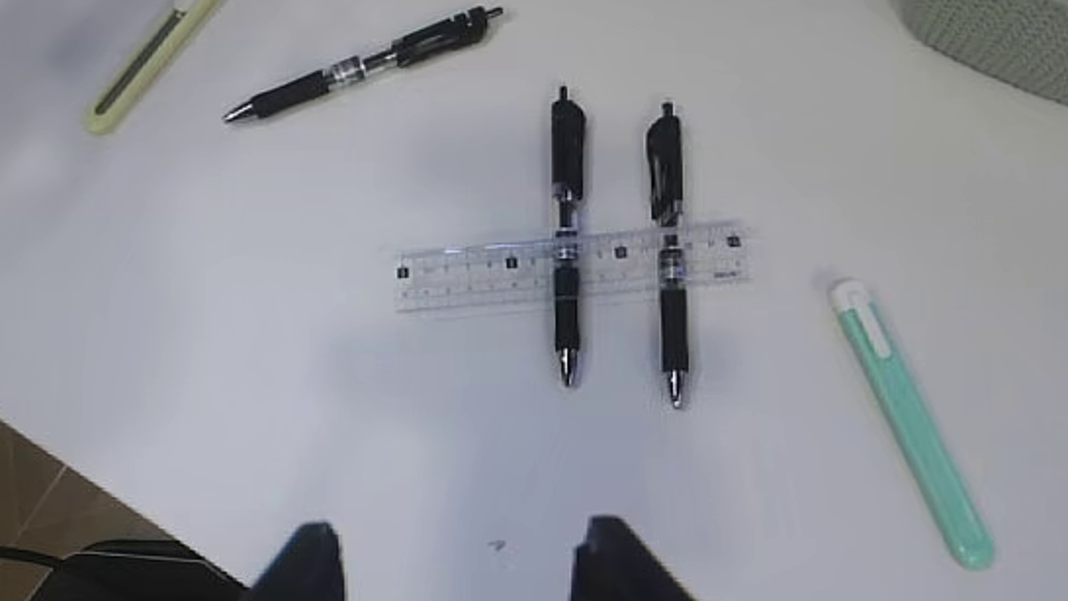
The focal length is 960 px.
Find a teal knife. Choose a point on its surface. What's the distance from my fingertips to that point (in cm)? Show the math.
Where the fingertips would meet: at (449, 548), depth ≈ 12.1 cm
Teal knife: at (910, 419), depth ≈ 40.5 cm
Ahead = object depth - fingertip depth = 40.5 - 12.1 = 28.4 cm
Right of the fingertips ≈ 19.1 cm
Down from the fingertips ≈ 0.5 cm
Straight-line distance = sqrt(ahead^2 + right^2 + down^2) = sqrt(28.4^2 + 19.1^2 + 0.5^2) = 34.2 cm
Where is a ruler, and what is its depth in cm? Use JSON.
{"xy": [568, 267], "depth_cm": 43.6}
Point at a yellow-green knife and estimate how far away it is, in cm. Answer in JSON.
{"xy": [165, 32], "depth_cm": 49.1}
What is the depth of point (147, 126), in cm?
48.8
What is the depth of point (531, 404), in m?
0.43
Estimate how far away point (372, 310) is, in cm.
45.0
